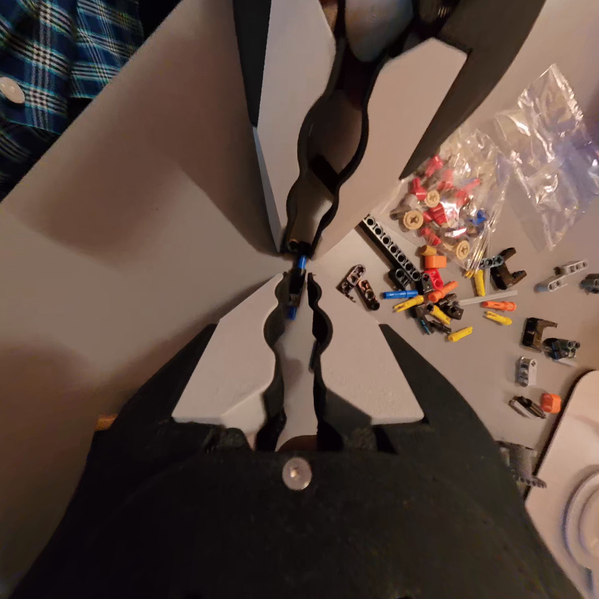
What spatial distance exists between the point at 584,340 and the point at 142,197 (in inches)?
14.00

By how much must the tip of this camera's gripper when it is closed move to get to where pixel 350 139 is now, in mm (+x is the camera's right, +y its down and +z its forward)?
(33, -90, 12)

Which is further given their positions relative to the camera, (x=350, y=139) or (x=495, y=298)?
(x=495, y=298)

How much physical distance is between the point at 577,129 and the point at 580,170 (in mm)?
34

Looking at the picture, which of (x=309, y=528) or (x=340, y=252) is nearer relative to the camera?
(x=309, y=528)

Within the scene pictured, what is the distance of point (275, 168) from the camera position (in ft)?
0.376

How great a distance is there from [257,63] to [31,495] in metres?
0.226

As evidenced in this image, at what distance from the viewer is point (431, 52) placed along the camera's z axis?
82 mm

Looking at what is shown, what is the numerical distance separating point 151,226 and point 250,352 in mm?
104

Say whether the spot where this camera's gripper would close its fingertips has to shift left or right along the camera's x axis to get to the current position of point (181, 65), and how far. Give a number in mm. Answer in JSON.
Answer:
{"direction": "left", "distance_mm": 66}

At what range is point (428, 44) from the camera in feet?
0.264

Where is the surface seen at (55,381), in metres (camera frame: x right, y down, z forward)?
(-0.126, 0.042, 0.130)

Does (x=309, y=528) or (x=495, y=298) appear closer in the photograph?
(x=309, y=528)

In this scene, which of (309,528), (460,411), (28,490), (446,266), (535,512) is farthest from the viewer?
(535,512)

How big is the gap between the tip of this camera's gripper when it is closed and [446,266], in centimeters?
11.2

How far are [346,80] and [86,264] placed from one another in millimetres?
164

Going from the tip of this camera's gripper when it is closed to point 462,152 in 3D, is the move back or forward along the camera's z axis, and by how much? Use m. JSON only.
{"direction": "forward", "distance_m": 0.026}

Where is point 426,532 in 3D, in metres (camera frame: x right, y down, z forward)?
(0.021, 0.039, 0.042)

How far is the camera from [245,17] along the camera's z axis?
85mm

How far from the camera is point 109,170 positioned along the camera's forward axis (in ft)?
0.437

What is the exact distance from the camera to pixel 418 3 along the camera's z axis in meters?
0.078

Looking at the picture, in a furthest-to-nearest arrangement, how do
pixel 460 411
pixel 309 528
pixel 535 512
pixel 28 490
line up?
pixel 535 512 > pixel 28 490 > pixel 460 411 > pixel 309 528

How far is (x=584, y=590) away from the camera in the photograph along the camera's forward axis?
0.728ft

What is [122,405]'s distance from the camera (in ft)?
0.451

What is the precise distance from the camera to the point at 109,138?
5.22 inches

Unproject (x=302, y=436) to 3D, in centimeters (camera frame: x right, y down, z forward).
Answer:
(0.2, 8.9, 16.3)

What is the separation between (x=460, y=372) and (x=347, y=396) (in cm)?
16.6
